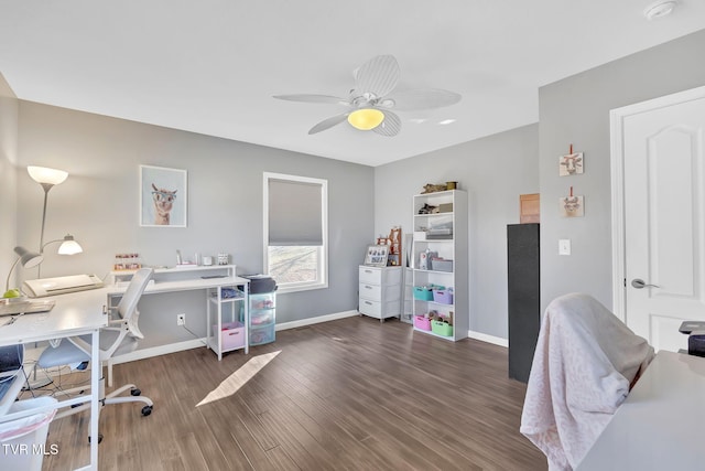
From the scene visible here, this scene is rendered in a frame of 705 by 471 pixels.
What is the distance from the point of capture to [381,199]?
5406 mm

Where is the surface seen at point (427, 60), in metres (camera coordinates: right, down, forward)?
(0.53, -1.23, 2.18)

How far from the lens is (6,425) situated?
3.88ft

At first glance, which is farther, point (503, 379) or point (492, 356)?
point (492, 356)

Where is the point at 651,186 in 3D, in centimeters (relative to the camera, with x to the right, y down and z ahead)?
(196, -32, 203)

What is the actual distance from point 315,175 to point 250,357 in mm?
2683

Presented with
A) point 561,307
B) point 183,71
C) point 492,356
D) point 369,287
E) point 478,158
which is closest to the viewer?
point 561,307

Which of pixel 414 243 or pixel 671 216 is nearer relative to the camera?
pixel 671 216

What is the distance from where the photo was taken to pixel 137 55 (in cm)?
213

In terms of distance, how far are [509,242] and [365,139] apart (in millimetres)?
2077

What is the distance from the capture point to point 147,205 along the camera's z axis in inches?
133

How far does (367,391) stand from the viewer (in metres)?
2.64

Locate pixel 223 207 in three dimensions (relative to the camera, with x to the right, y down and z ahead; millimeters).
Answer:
(-1630, -347, 3910)

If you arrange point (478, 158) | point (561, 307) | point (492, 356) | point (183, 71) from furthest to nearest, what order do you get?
point (478, 158) > point (492, 356) > point (183, 71) > point (561, 307)

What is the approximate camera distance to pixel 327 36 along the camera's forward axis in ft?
6.36

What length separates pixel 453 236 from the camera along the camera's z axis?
400cm

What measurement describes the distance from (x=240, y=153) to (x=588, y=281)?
3910 mm

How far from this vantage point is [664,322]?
1991mm

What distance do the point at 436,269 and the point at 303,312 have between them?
6.67 feet

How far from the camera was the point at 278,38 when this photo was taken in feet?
6.40

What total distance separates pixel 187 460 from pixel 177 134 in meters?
3.24

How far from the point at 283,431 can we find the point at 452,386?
147 cm

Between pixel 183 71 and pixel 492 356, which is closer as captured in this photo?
pixel 183 71
